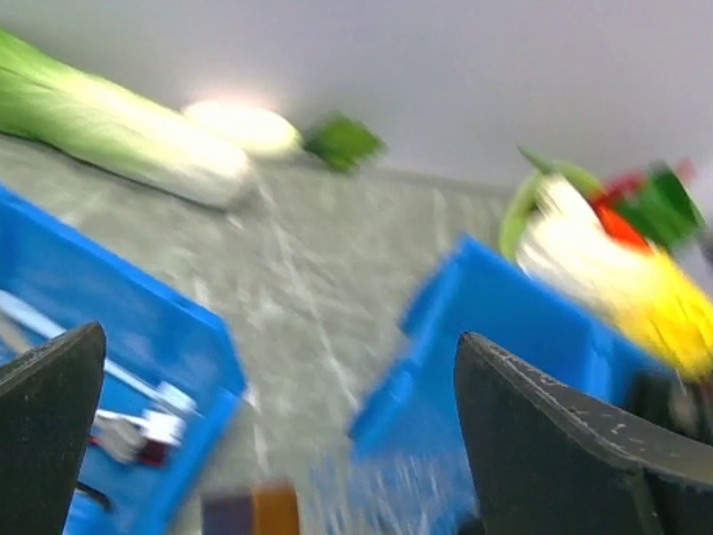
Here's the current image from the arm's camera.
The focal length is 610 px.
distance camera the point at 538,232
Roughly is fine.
58 cm

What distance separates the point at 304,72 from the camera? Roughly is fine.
65 cm

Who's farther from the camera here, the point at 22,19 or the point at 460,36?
the point at 460,36

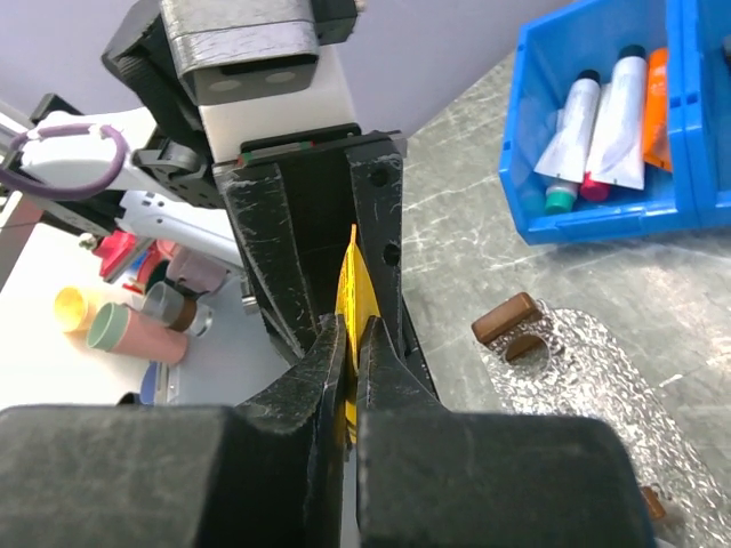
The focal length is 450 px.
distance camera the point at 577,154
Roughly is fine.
47 cm

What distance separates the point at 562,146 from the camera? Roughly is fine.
48 cm

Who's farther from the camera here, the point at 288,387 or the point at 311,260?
the point at 311,260

